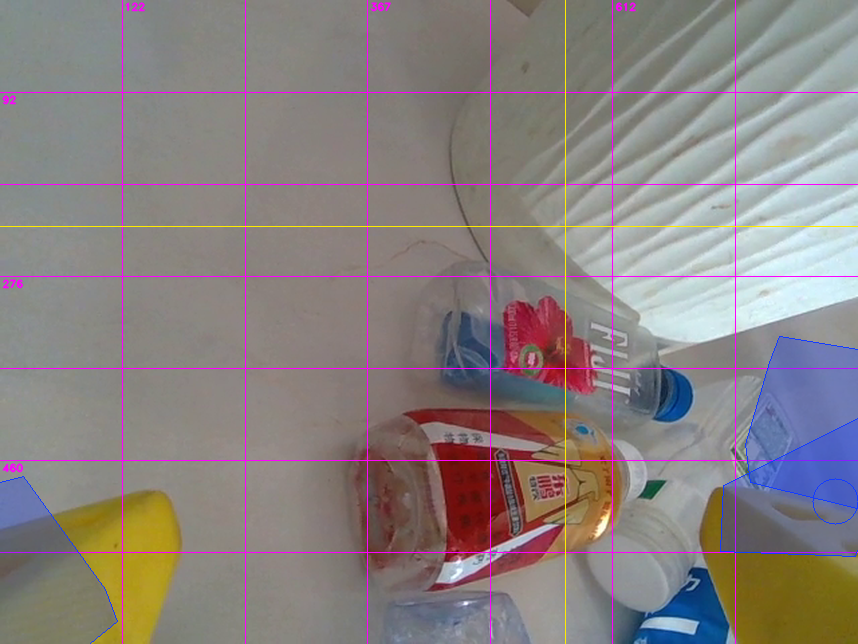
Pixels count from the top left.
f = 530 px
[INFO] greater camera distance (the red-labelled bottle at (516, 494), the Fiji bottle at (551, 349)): Fiji bottle
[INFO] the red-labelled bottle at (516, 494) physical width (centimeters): 5.5
